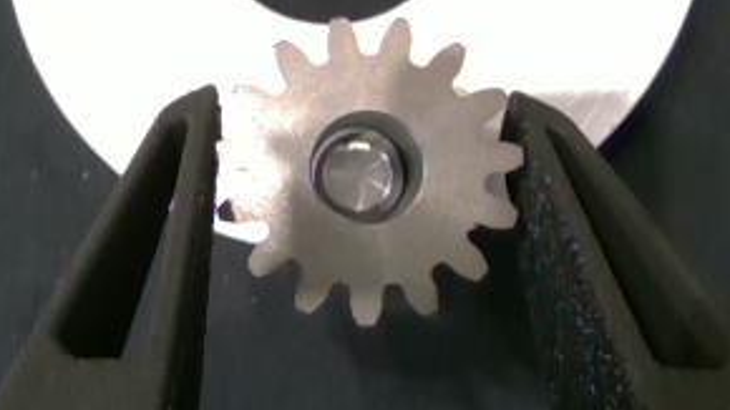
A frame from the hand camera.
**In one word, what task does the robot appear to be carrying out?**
Assembly

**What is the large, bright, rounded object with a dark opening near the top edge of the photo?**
A white disc

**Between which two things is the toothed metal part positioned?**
The two dark gripper fingers

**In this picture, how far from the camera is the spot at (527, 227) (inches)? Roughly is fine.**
5 inches

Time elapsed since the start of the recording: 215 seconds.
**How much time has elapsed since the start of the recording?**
215 seconds

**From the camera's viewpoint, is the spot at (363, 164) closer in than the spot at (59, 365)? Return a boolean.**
false

